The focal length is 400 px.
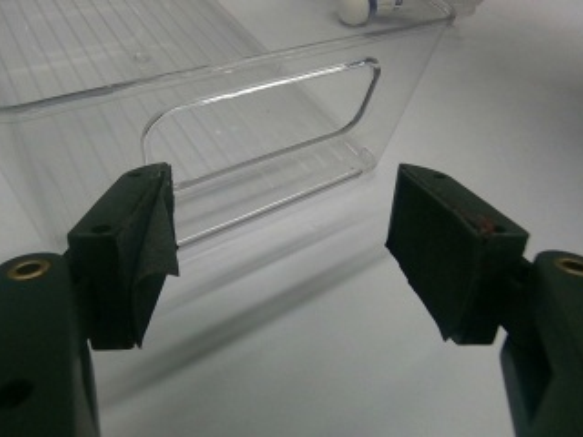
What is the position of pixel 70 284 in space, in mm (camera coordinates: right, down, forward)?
(-40, 12, 68)

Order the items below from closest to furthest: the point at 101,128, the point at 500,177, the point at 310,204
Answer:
the point at 101,128
the point at 310,204
the point at 500,177

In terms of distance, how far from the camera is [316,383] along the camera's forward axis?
0.135 meters

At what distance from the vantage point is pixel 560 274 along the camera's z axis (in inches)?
2.90

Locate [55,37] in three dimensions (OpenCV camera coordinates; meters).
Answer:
(-0.142, -0.109, 0.227)

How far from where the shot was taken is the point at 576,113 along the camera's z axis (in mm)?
280

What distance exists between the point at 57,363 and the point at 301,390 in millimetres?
95

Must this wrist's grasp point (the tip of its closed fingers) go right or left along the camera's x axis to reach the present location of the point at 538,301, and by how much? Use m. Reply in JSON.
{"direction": "right", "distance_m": 0.046}

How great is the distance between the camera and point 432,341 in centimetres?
15.3

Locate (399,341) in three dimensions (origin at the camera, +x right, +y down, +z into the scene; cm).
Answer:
(4.0, 4.6, 15.1)

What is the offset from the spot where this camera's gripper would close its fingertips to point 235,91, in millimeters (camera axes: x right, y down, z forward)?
(-13, -31, 1)

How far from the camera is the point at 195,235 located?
0.525ft

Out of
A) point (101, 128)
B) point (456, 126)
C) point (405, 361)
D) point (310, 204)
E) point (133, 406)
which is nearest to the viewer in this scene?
point (101, 128)

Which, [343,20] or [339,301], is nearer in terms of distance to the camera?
[339,301]

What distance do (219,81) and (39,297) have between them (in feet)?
0.220

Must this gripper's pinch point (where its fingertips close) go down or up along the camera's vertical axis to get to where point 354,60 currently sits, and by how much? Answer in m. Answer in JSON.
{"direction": "up", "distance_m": 0.046}

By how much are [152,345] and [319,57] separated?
10.8cm

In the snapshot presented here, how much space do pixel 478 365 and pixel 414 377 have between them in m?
0.027

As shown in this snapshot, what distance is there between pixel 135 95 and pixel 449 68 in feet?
0.854

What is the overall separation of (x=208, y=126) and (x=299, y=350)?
4.76 inches

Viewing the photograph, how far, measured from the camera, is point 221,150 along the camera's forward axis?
19.2cm

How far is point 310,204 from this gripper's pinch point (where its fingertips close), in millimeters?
77

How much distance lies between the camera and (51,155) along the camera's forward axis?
0.292 feet

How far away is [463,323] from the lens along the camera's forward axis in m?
0.084

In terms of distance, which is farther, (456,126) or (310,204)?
(456,126)

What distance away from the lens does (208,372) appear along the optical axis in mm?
130

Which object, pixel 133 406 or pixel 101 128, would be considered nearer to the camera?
pixel 101 128
